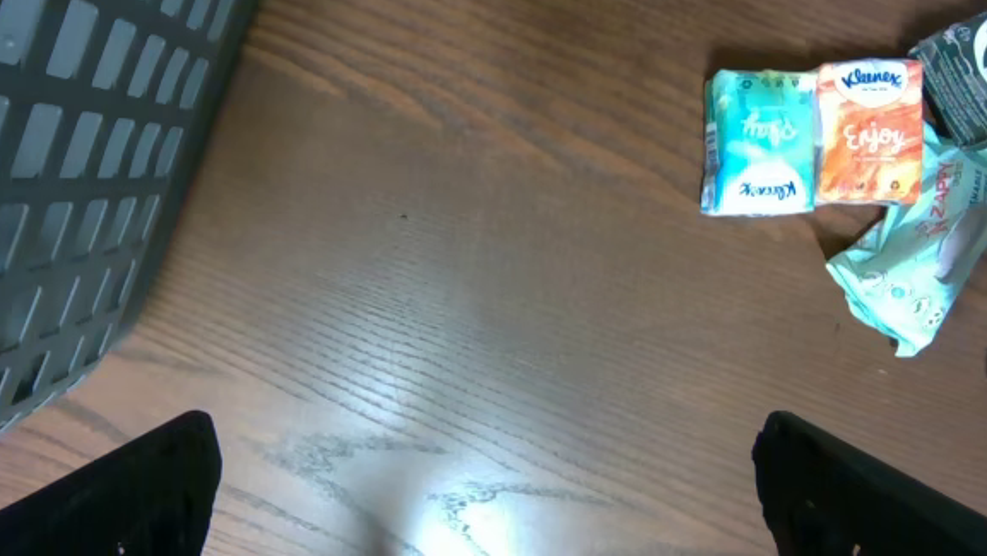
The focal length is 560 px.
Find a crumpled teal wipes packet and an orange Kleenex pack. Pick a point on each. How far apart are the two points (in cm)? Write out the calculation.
Crumpled teal wipes packet: pixel (926, 248), depth ≈ 28.1 cm
Orange Kleenex pack: pixel (869, 130), depth ≈ 28.0 cm
Difference in the image plane ≈ 6.7 cm
Depth difference = 28.1 − 28.0 = 0.1 cm
Distance = √(difference in the image plane² + depth difference²) = √(6.7² + 0.1²) = 6.7 cm
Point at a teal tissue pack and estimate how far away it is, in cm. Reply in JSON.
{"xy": [762, 142], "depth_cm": 28.2}
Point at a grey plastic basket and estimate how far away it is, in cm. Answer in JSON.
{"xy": [48, 163], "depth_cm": 19.1}
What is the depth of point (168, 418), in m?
0.342
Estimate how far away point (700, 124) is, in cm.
31.5
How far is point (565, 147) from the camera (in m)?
0.319
